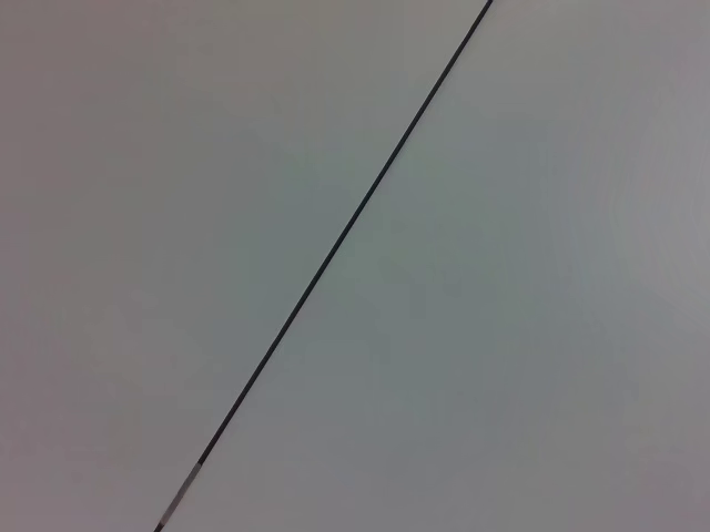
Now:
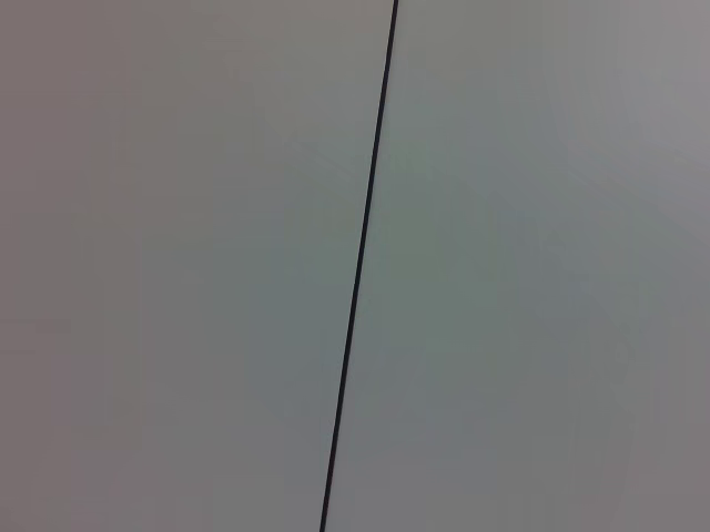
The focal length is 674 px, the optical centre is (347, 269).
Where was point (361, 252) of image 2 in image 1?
[371, 191]
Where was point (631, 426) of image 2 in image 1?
[543, 451]
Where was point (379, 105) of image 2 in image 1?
[447, 67]
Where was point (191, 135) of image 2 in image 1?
[265, 16]
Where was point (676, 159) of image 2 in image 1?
[689, 236]
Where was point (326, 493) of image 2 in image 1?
[246, 388]
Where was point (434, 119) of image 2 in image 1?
[490, 102]
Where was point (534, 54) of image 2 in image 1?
[605, 85]
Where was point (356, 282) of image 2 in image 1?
[355, 216]
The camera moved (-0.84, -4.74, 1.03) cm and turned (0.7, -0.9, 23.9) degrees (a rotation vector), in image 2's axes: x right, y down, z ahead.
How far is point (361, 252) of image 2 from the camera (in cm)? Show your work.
In image 1: (371, 191)
Lens distortion: small
With the camera's turn undone = (371, 191) rotated by (-0.7, 0.9, -23.9) degrees = (349, 194)
Shift in y = 194 - 252 = -58 px
Pixels from centre = 194 - 269 = -75 px
Depth = (focal length * move down - pixels from centre * move ahead) / shift = (674 * (-4.74) - (-75) * 1.03) / (-58) = (-3194.76 - (-77.25)) / (-58) = -3117.51 / (-58) = 53.8 cm
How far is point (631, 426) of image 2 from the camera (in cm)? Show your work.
In image 1: (543, 451)
Lens distortion: small
With the camera's turn undone = (543, 451) rotated by (-0.7, 0.9, -23.9) degrees = (614, 363)
Shift in y = 363 - 426 = -63 px
Pixels from centre = 363 - 269 = 94 px
Depth = (focal length * move down - pixels from centre * move ahead) / shift = (674 * (-4.74) - 94 * 1.03) / (-63) = (-3194.76 - 96.82) / (-63) = -3291.58 / (-63) = 52.2 cm
